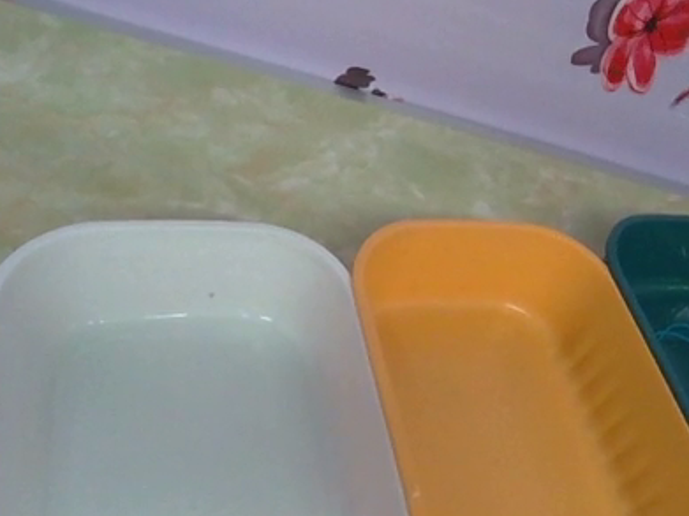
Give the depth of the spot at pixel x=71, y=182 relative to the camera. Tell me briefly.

The range from the camera to the spot at pixel x=71, y=182 is 434 millimetres.

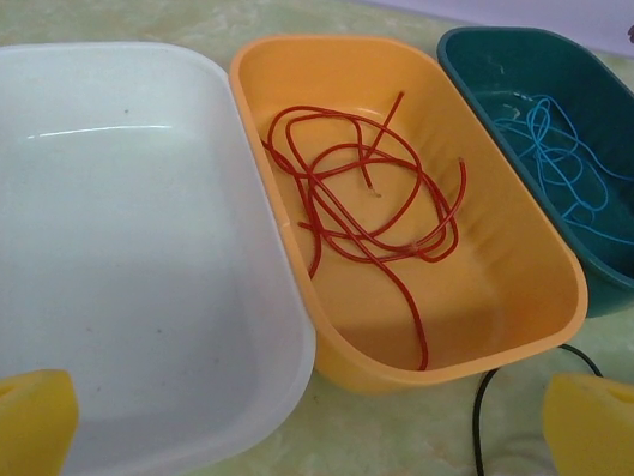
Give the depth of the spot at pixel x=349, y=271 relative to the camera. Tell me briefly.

The range from the camera to the spot at pixel x=349, y=271 is 300 millimetres.

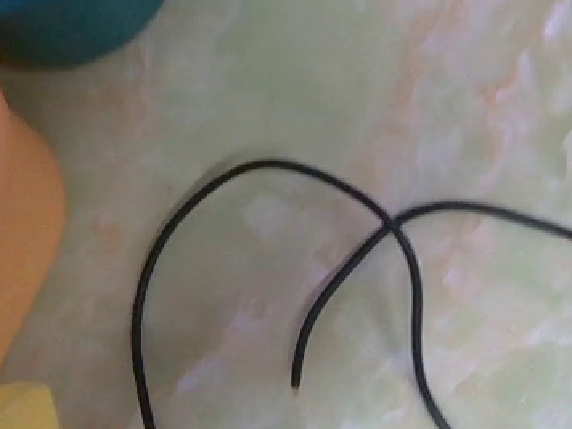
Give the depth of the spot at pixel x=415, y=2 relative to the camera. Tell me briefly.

The range from the camera to the spot at pixel x=415, y=2 is 226 millimetres.

